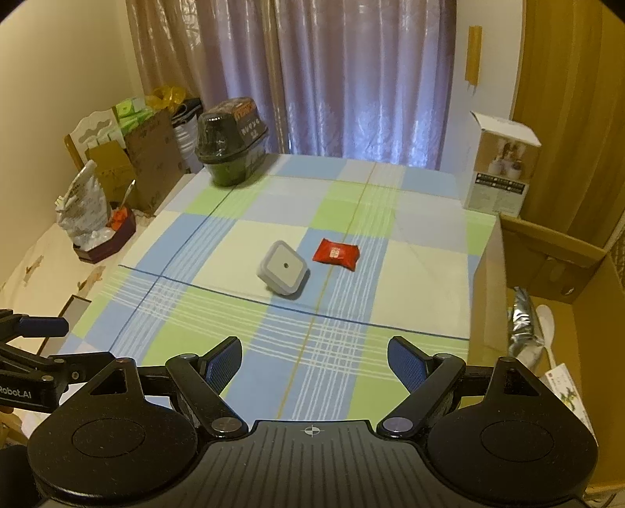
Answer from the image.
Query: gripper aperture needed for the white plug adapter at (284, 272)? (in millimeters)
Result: ~68 millimeters
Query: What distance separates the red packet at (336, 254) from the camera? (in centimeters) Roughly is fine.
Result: ~46 centimeters
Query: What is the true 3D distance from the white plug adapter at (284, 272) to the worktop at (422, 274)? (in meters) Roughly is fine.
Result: ~0.21 meters
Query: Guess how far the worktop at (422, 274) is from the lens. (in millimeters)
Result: ~441 millimeters
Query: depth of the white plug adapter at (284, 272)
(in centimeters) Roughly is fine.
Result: ~42 centimeters
